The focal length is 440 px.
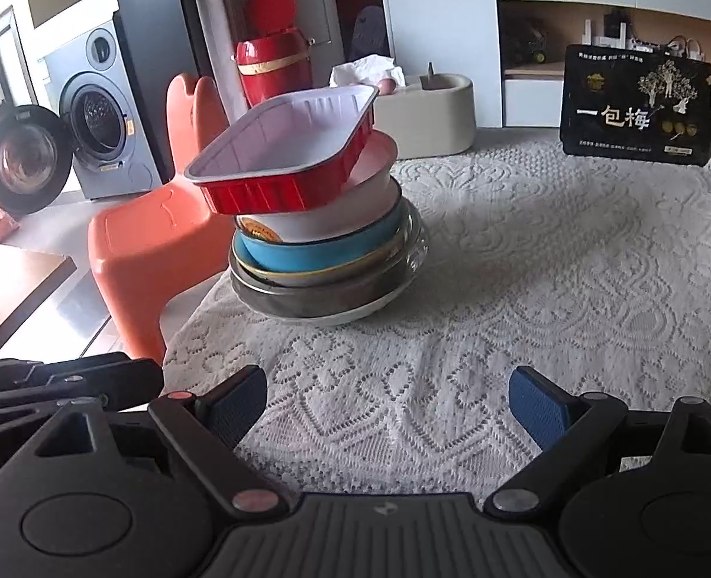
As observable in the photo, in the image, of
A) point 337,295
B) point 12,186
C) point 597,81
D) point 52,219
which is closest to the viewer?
point 337,295

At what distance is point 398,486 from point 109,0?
1949 millimetres

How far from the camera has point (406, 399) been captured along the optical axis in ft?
1.022

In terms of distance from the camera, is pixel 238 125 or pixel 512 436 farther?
pixel 238 125

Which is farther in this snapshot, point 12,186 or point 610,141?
point 12,186

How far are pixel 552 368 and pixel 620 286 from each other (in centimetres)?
12.3

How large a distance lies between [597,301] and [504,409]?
144 millimetres

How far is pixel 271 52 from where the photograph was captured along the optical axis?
4.376 feet

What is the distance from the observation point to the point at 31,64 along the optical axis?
157.6 cm

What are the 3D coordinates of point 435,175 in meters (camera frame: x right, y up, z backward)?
(0.107, 0.153, -0.576)

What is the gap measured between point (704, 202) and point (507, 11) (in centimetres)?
157.5

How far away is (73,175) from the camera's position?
194.3 cm

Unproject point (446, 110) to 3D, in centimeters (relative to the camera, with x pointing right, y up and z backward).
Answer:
(12.4, 24.6, -56.8)

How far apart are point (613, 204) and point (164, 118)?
1.710 metres

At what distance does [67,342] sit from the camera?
112.7 cm

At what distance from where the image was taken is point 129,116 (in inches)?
63.47

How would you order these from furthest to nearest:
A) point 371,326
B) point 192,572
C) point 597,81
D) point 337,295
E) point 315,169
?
point 597,81 → point 371,326 → point 337,295 → point 315,169 → point 192,572

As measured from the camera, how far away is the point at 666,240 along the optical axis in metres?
0.390

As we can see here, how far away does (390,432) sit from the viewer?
0.294m

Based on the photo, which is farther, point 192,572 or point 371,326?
point 371,326

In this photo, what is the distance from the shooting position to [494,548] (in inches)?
1.86

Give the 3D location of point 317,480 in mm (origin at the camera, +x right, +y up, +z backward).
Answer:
(-27, -127, -275)

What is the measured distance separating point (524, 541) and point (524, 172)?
22.77 inches
